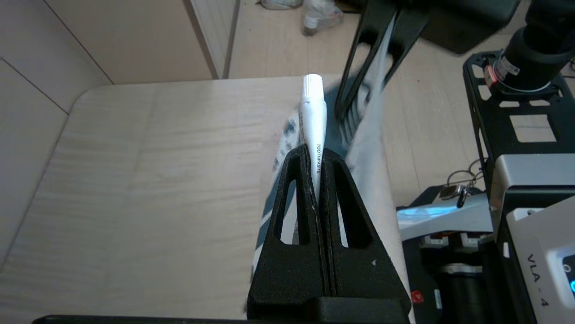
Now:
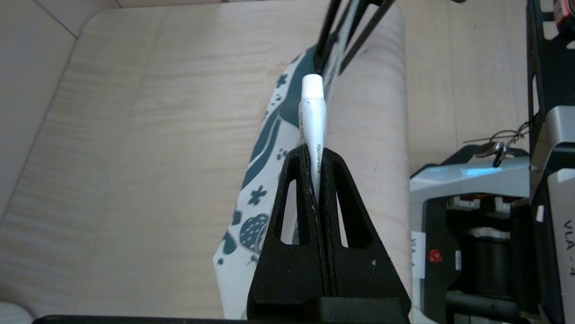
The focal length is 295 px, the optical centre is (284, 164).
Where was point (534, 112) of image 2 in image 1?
[485, 160]
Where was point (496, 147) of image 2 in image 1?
[458, 190]
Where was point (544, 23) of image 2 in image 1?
[479, 87]
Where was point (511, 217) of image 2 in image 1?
[480, 252]
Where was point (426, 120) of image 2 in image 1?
[389, 165]
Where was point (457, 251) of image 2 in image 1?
[436, 290]
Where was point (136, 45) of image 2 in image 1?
[131, 120]
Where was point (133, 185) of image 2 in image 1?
[135, 261]
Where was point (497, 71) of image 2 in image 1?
[443, 118]
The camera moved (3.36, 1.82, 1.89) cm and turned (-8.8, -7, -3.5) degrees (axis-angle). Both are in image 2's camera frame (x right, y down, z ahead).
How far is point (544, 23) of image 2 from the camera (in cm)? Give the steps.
Same point in image 1: (479, 87)
Lens distortion: small
With the camera's turn undone = (479, 87) rotated by (8.8, 7, 3.5) degrees = (556, 41)
Disparity in y = 41 - 23 = 18 px
Pixels from centre = 41 - 164 = -123 px
Depth = (focal length * move down - pixels from centre * move ahead) / disparity = (295 * 1.82 - (-123) * 1.89) / 18 = (536.9 - (-232.47)) / 18 = 769.37 / 18 = 42.7 cm
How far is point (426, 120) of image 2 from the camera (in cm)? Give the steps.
Same point in image 1: (389, 165)
Lens distortion: small
With the camera's turn undone = (389, 165) rotated by (8.8, 7, 3.5) degrees = (434, 126)
Disparity in x = 434 - 426 = 8 px, too small to triangulate
Estimated depth ~ 97.0 cm
